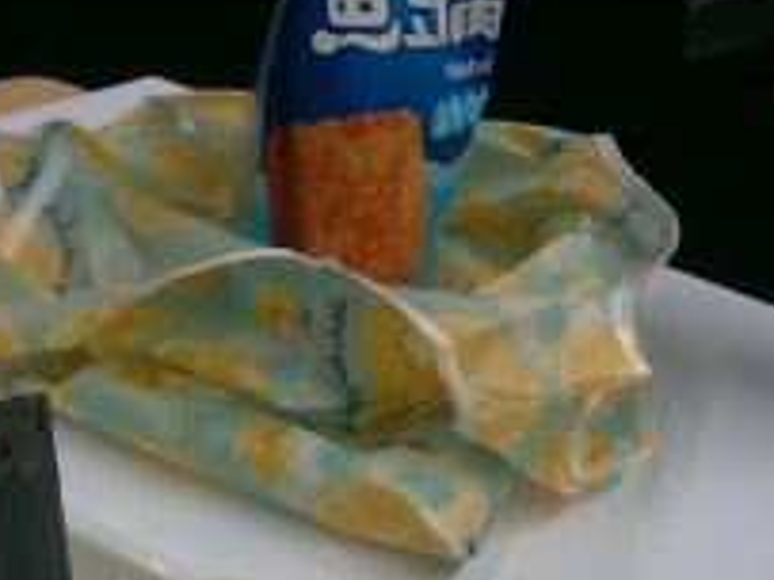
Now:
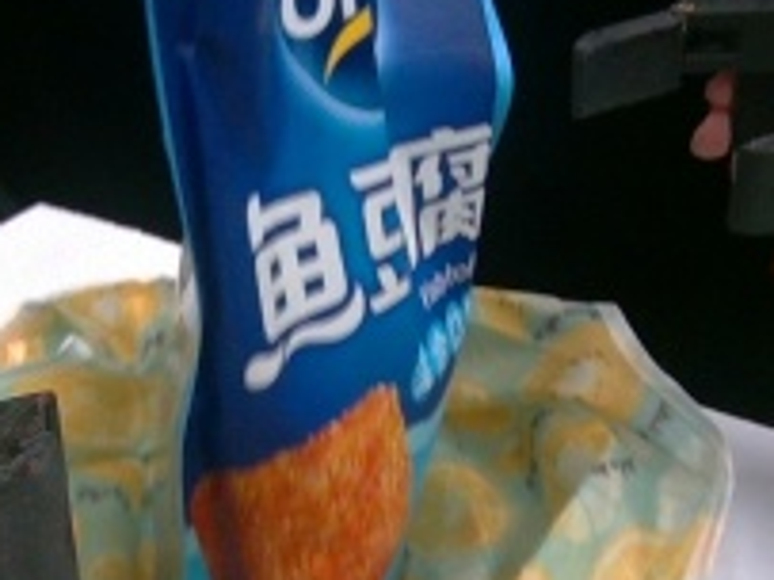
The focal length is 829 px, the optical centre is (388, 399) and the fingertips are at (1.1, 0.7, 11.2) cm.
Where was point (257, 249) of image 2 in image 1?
out of view
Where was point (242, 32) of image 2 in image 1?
out of view
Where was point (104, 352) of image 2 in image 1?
[204, 132]
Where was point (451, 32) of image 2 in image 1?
out of view
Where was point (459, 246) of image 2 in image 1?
[480, 43]
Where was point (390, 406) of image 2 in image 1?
[413, 130]
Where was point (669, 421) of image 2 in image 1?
[637, 211]
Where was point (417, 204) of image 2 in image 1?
out of view
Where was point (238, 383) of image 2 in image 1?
[307, 44]
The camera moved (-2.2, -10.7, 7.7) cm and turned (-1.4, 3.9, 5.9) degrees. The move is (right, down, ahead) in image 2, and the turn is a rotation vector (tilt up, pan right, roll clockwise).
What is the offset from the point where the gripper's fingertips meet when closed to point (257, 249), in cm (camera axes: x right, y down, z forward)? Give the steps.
Same point in image 1: out of view, so can't triangulate
Estimated depth ≈ 16.6 cm
Right of the camera = (x - centre x) * depth / focal length = (257 - 388) * 16.6 / 829 = -2.6 cm
Down from the camera = (y - centre y) * depth / focal length = (249 - 399) * 16.6 / 829 = -3.0 cm
Offset = (right, down, depth) - fingertips = (-2.6, -3.0, 16.6) - (1.1, 0.7, 11.2) = (-3.7, -3.7, 5.4) cm
Between the fingers? no
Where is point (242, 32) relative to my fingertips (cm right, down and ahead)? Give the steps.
Same point in image 1: out of view, so can't triangulate
Estimated depth ≈ 14.7 cm
Right of the camera = (x - centre x) * depth / focal length = (242 - 388) * 14.7 / 829 = -2.6 cm
Down from the camera = (y - centre y) * depth / focal length = (32 - 399) * 14.7 / 829 = -6.5 cm
Offset = (right, down, depth) - fingertips = (-2.6, -6.5, 14.7) - (1.1, 0.7, 11.2) = (-3.7, -7.2, 3.5) cm
Between the fingers? no
